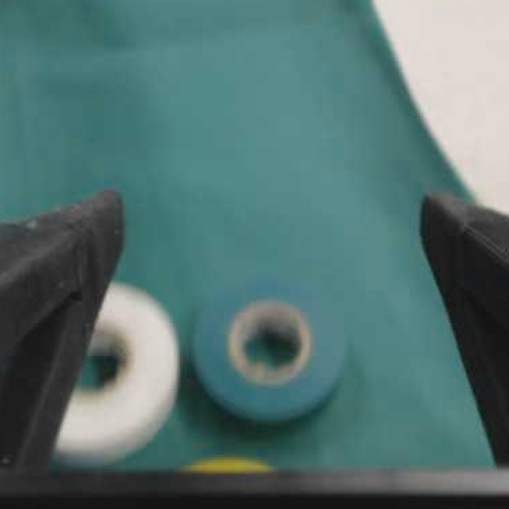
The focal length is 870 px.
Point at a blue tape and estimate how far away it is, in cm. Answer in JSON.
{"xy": [265, 403], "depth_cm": 37.9}
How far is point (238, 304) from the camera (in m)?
0.417
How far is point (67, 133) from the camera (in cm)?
49.6
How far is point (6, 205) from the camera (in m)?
0.462
